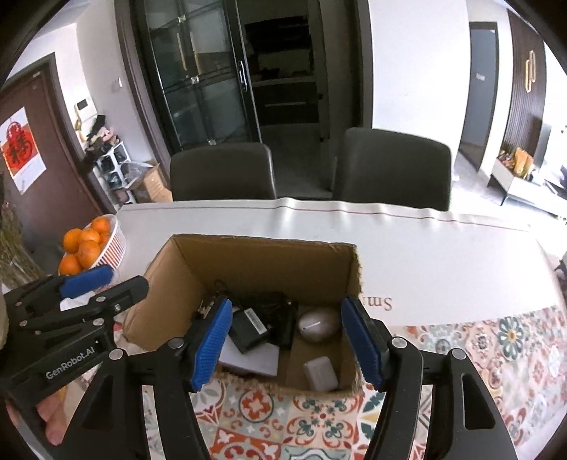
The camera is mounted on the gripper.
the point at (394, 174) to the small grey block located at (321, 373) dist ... 0.59 m
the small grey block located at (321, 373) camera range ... 0.22 m
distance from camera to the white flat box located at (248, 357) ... 0.25 m
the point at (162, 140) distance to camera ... 1.39 m
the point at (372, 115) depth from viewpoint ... 1.00 m
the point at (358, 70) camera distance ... 0.94 m
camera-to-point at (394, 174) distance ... 0.59 m
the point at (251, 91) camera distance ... 1.10 m
